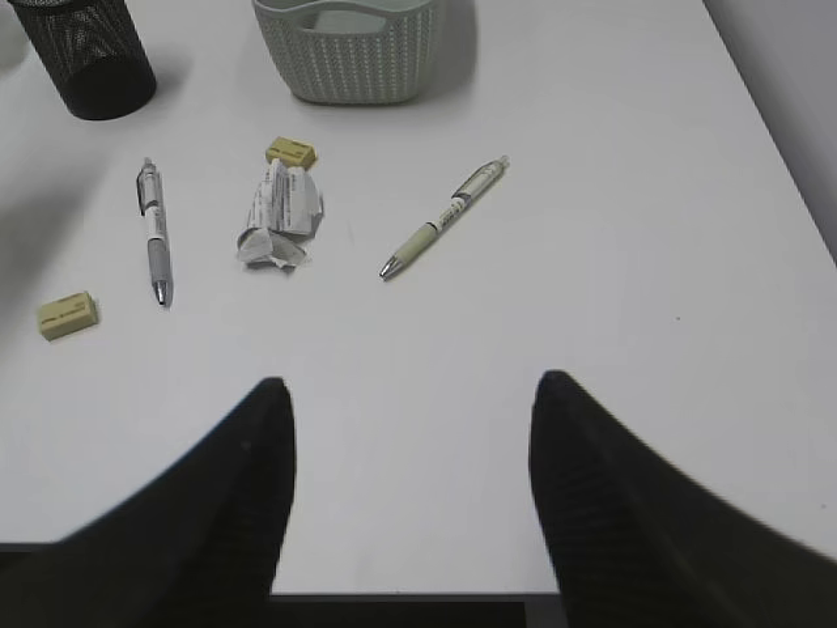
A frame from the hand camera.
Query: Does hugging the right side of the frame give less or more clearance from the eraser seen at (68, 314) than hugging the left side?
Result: More
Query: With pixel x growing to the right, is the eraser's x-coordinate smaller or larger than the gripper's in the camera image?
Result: Smaller
